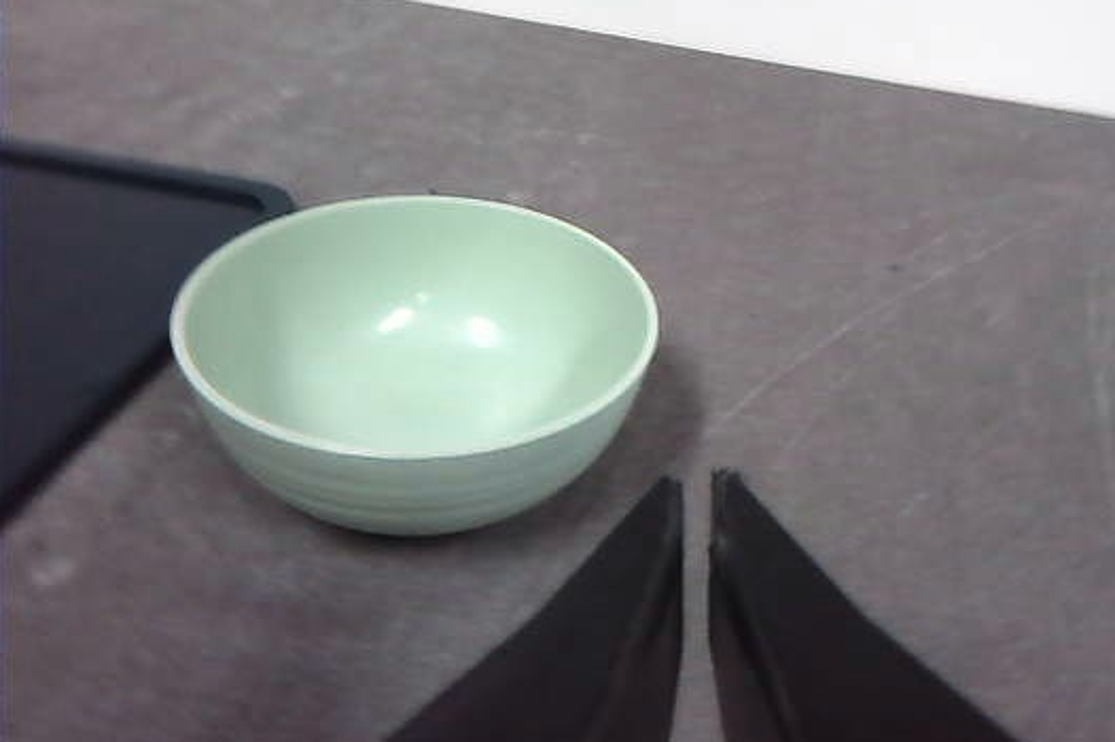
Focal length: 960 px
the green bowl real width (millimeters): 123
